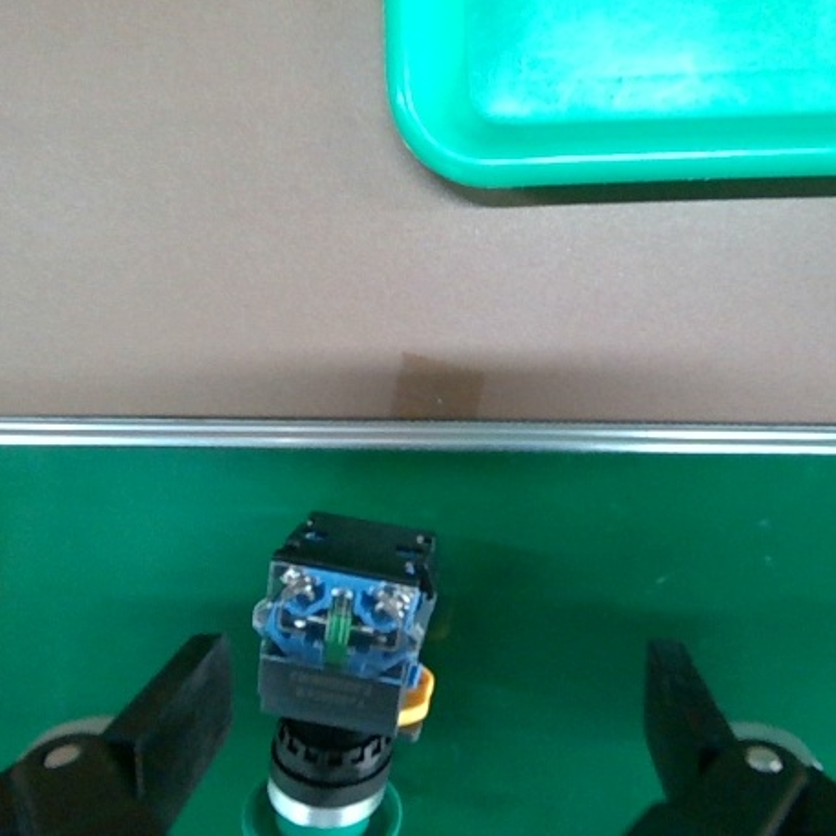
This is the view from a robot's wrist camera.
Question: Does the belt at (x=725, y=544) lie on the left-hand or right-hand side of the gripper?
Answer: Right.

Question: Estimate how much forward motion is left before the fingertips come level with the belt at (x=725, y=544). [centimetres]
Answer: 0.8 centimetres.

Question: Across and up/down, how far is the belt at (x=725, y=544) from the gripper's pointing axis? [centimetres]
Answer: Right: 6.7 centimetres / up: 2.4 centimetres.

